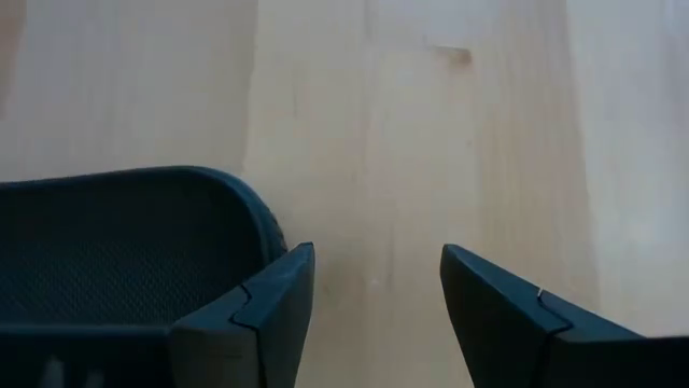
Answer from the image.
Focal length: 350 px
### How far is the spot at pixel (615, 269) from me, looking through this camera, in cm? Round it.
about 14 centimetres

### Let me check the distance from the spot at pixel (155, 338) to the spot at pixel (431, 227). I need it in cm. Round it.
about 12 centimetres

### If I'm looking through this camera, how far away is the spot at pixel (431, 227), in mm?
about 138 millimetres

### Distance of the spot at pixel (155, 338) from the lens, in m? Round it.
about 0.03 metres

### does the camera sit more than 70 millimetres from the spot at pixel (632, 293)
yes

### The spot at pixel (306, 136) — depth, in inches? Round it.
about 6 inches

